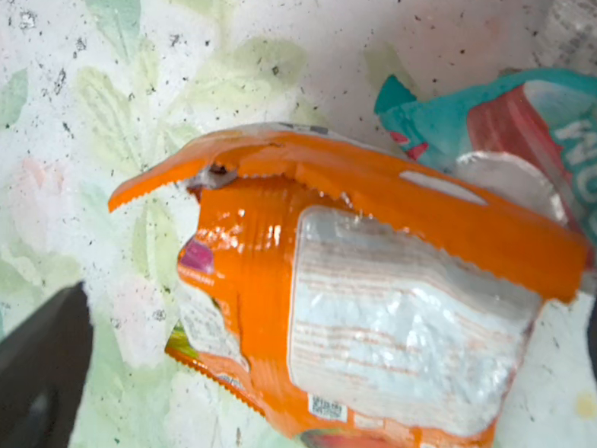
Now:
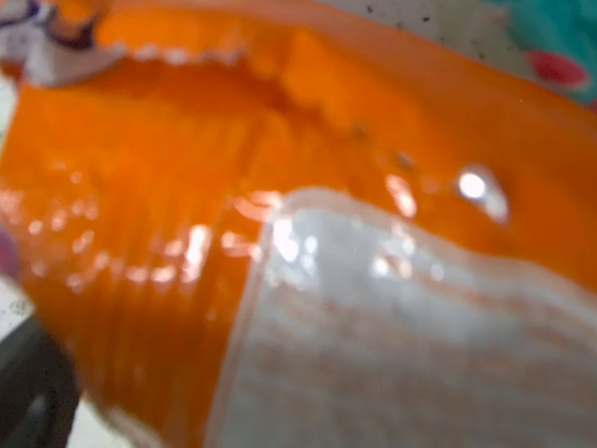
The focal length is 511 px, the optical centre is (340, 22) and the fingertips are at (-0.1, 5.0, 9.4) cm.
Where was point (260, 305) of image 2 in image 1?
[301, 249]
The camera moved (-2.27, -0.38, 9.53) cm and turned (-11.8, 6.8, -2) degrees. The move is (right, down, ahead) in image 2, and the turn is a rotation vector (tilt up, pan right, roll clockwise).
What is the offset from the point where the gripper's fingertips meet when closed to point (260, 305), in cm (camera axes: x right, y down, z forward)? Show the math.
In image 1: (301, 249)
Lens distortion: small, but non-square pixels can throw off triangulation
Depth by eye ≈ 5.2 cm
Right of the camera ≈ -0.8 cm
Down from the camera ≈ 2.7 cm
From the fingertips = (right, down, depth) - fingertips = (-0.8, 2.7, 5.2) - (-0.1, 5.0, 9.4) = (-0.7, -2.3, -4.2) cm
Between the fingers? no
